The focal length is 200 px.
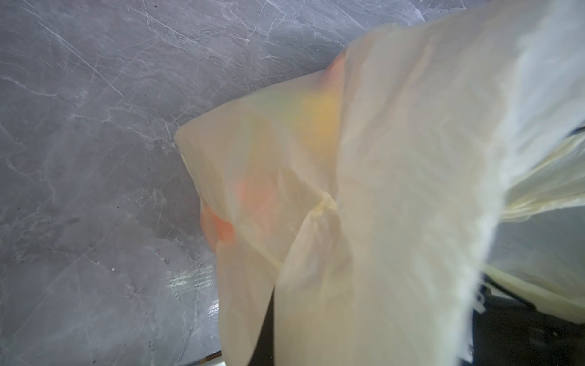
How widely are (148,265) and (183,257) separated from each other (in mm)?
38

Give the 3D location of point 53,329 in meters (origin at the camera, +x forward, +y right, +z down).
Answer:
(0.209, -0.237, 0.144)

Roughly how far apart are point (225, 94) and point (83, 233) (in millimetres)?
217

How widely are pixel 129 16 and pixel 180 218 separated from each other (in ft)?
0.801

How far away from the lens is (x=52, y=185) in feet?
0.729

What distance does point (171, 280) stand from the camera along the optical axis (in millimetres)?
233

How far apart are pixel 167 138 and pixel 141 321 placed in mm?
194

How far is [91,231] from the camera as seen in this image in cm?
22.4

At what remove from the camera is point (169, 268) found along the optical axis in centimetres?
23.4

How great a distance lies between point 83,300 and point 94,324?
0.087 ft

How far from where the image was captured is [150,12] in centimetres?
26.1

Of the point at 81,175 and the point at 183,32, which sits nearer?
the point at 81,175

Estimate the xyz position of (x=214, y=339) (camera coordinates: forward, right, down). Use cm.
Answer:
(23.5, -8.2, 17.1)

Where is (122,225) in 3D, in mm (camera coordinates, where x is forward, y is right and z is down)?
(230, -183, 49)

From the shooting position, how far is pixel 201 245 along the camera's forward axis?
0.243m

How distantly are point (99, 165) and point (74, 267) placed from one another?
0.343ft

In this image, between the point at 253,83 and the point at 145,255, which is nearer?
the point at 145,255

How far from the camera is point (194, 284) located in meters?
0.237

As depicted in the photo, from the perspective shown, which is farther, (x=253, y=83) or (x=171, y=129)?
(x=253, y=83)

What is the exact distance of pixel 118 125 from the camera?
0.241 meters

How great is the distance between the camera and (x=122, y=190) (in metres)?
0.234
